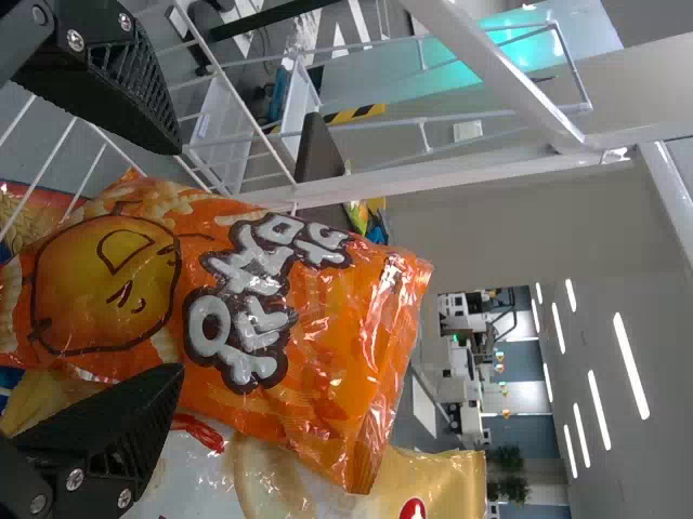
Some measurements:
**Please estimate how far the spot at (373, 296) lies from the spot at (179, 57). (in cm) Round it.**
206 centimeters.

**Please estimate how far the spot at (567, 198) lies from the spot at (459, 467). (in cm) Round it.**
164 centimeters.

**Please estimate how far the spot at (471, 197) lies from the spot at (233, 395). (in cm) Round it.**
165 centimeters.

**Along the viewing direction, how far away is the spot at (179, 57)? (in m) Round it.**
1.89 meters.

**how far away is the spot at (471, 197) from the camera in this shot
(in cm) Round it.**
171 centimeters.

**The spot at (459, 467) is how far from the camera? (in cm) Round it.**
20 centimeters.

